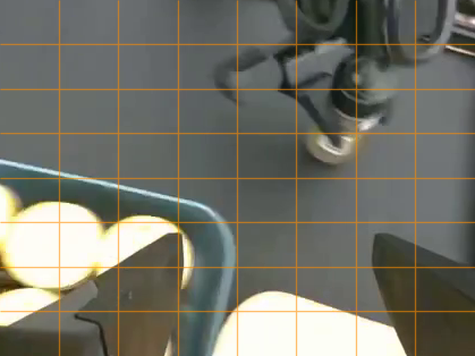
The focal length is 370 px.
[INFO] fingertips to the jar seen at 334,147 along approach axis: 23.2 cm
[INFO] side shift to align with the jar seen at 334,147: right: 7.2 cm
